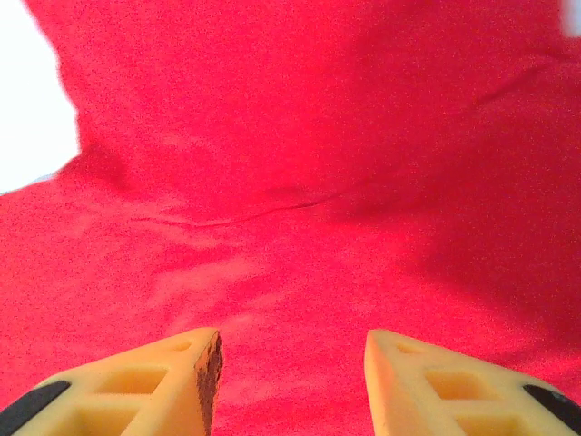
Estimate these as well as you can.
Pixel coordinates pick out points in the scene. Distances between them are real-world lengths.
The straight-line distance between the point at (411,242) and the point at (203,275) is 0.093m.
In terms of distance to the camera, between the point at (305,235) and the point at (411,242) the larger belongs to the point at (305,235).
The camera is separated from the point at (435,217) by 0.106m.
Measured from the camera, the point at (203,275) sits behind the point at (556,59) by 0.074m.
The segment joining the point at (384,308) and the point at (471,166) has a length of 0.052m.
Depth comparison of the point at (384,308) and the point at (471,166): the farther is the point at (384,308).
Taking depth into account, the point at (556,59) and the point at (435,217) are 0.048m apart.
